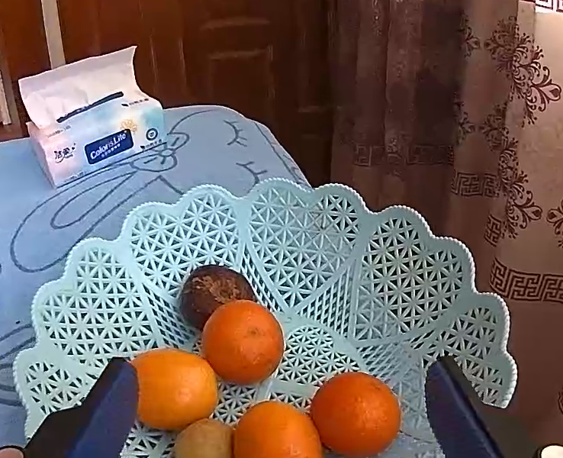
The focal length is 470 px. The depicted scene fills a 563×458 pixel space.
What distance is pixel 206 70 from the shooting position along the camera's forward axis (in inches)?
48.73

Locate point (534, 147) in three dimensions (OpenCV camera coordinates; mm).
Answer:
(308, -101, 507)

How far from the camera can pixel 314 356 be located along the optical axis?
234mm

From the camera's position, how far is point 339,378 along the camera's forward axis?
0.187 meters

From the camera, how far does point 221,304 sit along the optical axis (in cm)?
23.9

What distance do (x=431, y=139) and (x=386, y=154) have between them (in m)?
0.096

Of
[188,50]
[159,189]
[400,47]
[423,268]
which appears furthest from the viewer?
[188,50]

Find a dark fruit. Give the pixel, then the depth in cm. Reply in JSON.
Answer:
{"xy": [212, 291], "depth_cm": 24.2}

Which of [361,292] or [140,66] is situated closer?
[361,292]

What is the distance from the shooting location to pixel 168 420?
0.605ft

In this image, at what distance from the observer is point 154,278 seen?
0.255 meters

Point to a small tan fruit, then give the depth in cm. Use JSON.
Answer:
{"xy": [204, 446], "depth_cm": 17.3}

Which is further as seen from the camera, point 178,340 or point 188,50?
point 188,50

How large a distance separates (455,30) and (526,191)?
0.416 m

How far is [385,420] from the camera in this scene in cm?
17.2

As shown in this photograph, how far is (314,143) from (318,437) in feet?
4.028

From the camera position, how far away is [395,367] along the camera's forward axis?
221 mm

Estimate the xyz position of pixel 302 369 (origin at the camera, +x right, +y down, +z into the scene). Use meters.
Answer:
(0.011, 0.070, 0.228)

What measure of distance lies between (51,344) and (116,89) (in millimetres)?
320
